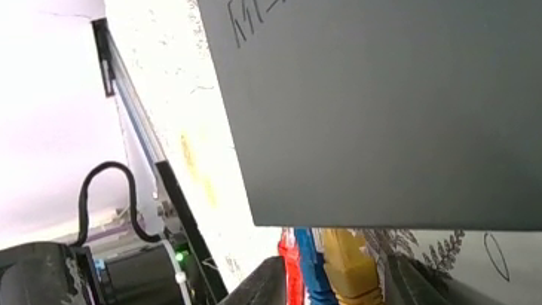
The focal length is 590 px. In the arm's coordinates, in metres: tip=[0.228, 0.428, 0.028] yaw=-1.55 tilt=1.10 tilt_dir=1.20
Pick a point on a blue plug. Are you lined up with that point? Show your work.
Blue plug: at (325, 290)
Going straight down, the gripper lands at: (348, 265)
Error right in the picture ≈ -0.007 m
Error up in the picture ≈ -0.013 m
Picture right, in the arm's axes = (cos(yaw), sin(yaw)) = (cos(-1.55), sin(-1.55)) = (0.021, -1.000)
Picture up, in the arm's axes = (-sin(yaw), cos(yaw)) = (1.000, 0.021)
Move = error right * picture right + error up * picture up = -0.007 * (0.021, -1.000) + (-0.013) * (1.000, 0.021) = (-0.013, 0.007) m
New position = tip + move = (0.228, 0.428) + (-0.013, 0.007) = (0.215, 0.435) m
Distance to move = sqrt((-0.013)^2 + 0.007^2) = 0.015 m
Lined up (within 0.02 m)? 0.015 < 0.02, so yes
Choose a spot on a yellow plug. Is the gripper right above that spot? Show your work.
Yellow plug: at (366, 295)
Going straight down, the gripper lands at: (348, 265)
Error right in the picture ≈ 0.004 m
Error up in the picture ≈ -0.008 m
Picture right, in the arm's axes = (cos(yaw), sin(yaw)) = (cos(-1.55), sin(-1.55)) = (0.021, -1.000)
Picture up, in the arm's axes = (-sin(yaw), cos(yaw)) = (1.000, 0.021)
Move = error right * picture right + error up * picture up = 0.004 * (0.021, -1.000) + (-0.008) * (1.000, 0.021) = (-0.008, -0.004) m
New position = tip + move = (0.228, 0.428) + (-0.008, -0.004) = (0.220, 0.424) m
Distance to move = sqrt((-0.008)^2 + (-0.004)^2) = 0.009 m
Lined up (within 0.02 m)? 0.009 < 0.02, so yes
